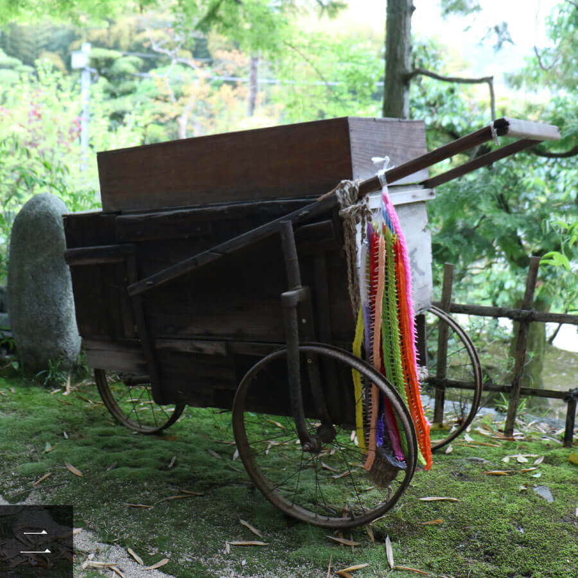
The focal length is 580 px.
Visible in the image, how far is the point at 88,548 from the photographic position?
8.68 ft

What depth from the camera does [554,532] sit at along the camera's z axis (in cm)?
274

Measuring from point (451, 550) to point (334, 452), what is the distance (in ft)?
3.81

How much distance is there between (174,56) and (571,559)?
1783 cm

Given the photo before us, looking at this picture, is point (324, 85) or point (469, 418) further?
point (324, 85)

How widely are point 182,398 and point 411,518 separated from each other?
1.36 m

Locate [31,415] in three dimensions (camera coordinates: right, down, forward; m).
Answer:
(-1.86, 0.91, 4.20)

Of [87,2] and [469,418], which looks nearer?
[469,418]

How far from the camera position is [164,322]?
3.17 m

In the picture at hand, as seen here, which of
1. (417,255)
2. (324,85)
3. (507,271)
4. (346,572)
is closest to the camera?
(346,572)

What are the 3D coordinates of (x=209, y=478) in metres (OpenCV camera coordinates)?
(-0.46, 1.09, 3.35)

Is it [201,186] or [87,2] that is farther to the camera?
[87,2]

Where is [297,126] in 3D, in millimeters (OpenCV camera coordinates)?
(36, -719, 2572)

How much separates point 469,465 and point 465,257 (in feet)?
8.88

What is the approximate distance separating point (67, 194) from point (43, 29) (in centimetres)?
1648

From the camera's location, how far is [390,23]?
531 cm

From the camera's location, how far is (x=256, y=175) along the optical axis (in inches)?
108

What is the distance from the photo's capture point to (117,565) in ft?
8.32

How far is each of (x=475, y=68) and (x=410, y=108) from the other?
30.9 feet

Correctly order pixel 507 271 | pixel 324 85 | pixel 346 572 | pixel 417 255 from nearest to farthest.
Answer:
pixel 346 572, pixel 417 255, pixel 507 271, pixel 324 85

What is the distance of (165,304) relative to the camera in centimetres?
314

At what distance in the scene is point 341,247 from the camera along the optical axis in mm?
2604

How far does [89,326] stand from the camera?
343 cm
